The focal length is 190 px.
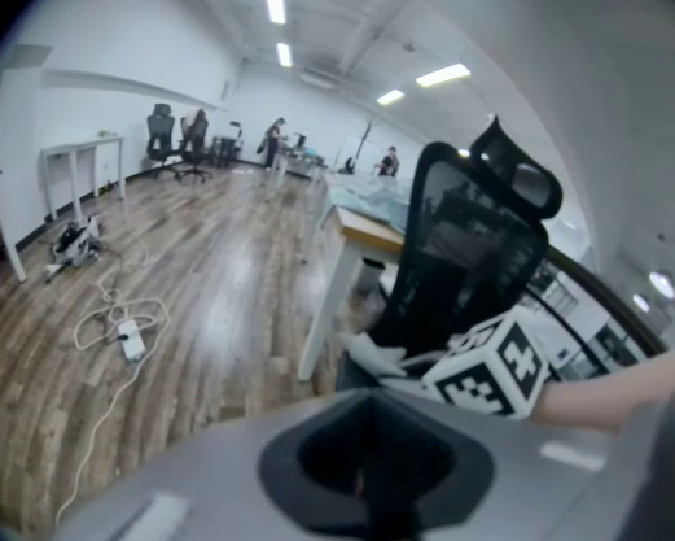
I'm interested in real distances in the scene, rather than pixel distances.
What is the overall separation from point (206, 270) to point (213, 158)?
4.193 m

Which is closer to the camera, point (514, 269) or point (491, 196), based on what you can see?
point (491, 196)

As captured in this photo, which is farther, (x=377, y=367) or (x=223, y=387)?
(x=223, y=387)

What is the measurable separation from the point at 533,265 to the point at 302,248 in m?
1.814

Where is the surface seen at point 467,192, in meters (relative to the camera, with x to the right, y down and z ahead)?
(0.291, -0.189, 0.378)

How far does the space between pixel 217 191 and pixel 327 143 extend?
3.303m

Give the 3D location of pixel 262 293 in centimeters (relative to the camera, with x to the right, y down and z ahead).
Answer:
(-49.6, 14.6, 125.9)

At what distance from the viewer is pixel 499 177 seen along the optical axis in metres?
0.363

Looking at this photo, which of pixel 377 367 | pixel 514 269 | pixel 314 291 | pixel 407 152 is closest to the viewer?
pixel 377 367

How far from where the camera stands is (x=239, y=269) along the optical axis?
55.16 inches

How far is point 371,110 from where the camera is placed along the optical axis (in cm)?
436.1

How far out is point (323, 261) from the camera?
1870mm

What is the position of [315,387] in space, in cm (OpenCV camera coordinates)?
(-11.8, 54.4, 82.5)

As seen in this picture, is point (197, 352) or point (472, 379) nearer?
point (472, 379)

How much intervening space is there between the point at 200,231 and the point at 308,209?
5.869ft

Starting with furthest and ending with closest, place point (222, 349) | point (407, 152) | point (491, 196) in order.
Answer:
point (407, 152) > point (222, 349) > point (491, 196)

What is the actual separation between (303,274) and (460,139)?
5.274 m

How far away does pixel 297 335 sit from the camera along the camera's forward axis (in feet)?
3.483

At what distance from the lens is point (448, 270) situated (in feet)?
1.397

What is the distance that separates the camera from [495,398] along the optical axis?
96 mm

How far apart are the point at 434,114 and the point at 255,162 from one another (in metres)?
4.628

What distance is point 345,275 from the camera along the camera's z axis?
0.523 metres

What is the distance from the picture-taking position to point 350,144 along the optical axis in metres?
4.763
